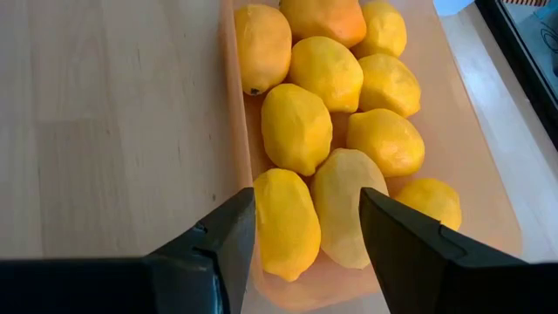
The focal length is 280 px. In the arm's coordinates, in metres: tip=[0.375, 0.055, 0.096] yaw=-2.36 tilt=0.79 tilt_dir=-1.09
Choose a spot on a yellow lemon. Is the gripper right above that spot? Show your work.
Yellow lemon: pixel (326, 71)
Spot straight below the gripper: (266, 227)
Offset right in the picture ≈ 0.043 m
Offset up in the picture ≈ 0.115 m
Picture right, in the arm's axes = (cos(yaw), sin(yaw)) = (cos(-2.36), sin(-2.36)) = (-0.710, -0.704)
Picture up, in the arm's axes = (-sin(yaw), cos(yaw)) = (0.704, -0.710)
Move = offset right × picture right + offset up × picture up = 0.043 × (-0.710, -0.704) + 0.115 × (0.704, -0.710) = (0.050, -0.112) m
New position = tip + move = (0.375, 0.055) + (0.050, -0.112) = (0.425, -0.057) m
Distance to move = √(0.050² + (-0.112)²) = 0.123 m
Lined up (within 0.02 m)? 0.123 ≥ 0.02, so no
